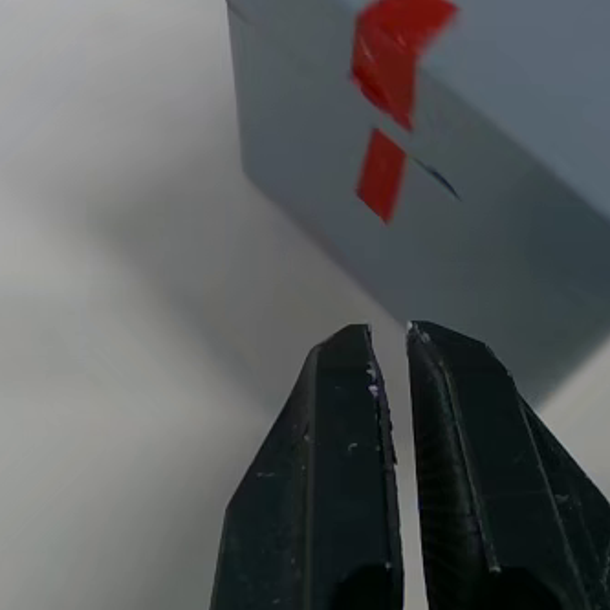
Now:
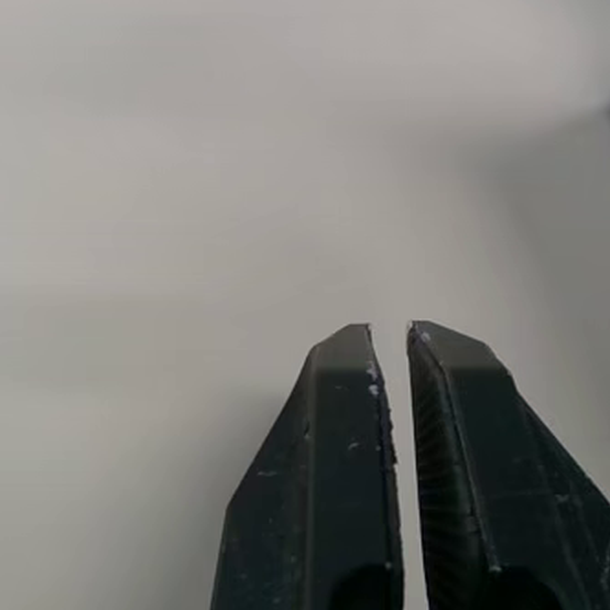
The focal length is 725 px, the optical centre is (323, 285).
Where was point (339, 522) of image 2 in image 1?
on the gripper
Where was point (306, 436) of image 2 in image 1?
on the gripper
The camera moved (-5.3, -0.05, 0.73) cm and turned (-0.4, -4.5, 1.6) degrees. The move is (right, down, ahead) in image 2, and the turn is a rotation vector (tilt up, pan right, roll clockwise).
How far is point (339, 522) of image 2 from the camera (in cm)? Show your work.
Match in image 1: it moves with the camera, so can't triangulate
Estimated depth ≈ 6.1 cm
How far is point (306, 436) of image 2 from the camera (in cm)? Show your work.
Match in image 1: it moves with the camera, so can't triangulate
Estimated depth ≈ 7.0 cm
